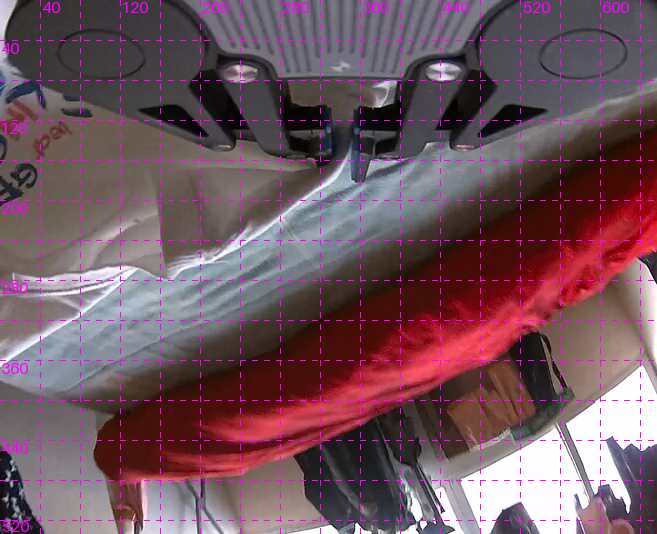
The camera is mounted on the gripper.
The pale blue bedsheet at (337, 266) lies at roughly 40.0 centimeters from the camera.
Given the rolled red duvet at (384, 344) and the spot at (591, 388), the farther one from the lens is the spot at (591, 388).
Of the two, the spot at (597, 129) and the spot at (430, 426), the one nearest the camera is the spot at (597, 129).
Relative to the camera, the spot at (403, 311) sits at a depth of 45.4 centimeters.
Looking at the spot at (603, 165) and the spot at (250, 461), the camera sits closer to the spot at (603, 165).
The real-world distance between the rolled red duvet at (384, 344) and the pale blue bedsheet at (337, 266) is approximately 14.0 centimeters.
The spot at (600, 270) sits 61.7 centimeters from the camera.
